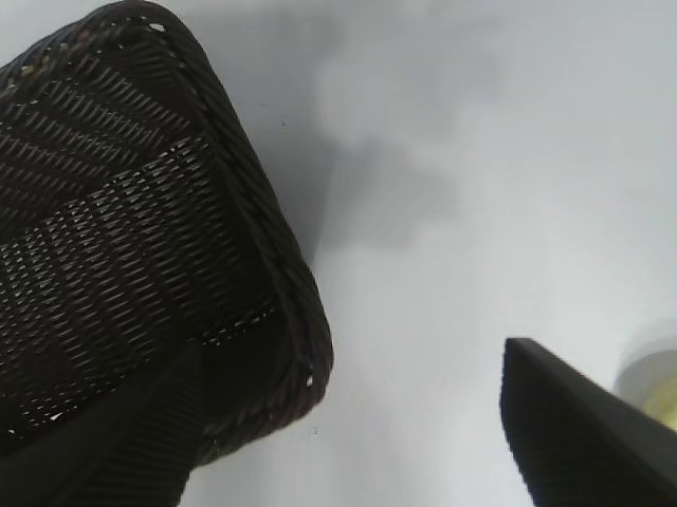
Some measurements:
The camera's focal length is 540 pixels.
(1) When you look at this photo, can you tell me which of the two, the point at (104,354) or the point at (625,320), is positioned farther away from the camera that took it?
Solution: the point at (104,354)
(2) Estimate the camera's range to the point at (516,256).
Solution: ~0.307 m
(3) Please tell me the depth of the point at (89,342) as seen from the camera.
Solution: ~0.353 m
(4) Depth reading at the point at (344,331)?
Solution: ~0.331 m
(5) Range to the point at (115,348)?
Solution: ~0.349 m
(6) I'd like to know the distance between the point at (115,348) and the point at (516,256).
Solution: ~0.253 m
